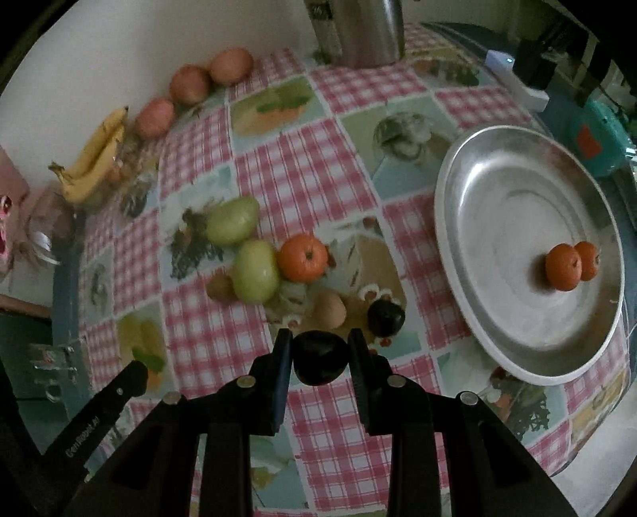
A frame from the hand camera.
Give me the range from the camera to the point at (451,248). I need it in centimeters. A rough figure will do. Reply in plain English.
15 centimeters.

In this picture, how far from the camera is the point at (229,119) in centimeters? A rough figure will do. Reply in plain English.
It's roughly 27 centimeters from the lens.

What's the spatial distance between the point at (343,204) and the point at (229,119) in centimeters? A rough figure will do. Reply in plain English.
Just about 22 centimeters.

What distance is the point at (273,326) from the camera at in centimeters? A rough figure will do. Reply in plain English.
20 centimeters.

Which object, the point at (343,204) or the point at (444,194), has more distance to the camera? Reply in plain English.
I'd go with the point at (343,204).

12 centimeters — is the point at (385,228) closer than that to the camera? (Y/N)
N

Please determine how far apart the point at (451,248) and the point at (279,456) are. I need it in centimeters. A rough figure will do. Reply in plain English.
About 22 centimeters, straight-line.

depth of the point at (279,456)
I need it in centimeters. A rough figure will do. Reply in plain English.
17 centimeters.

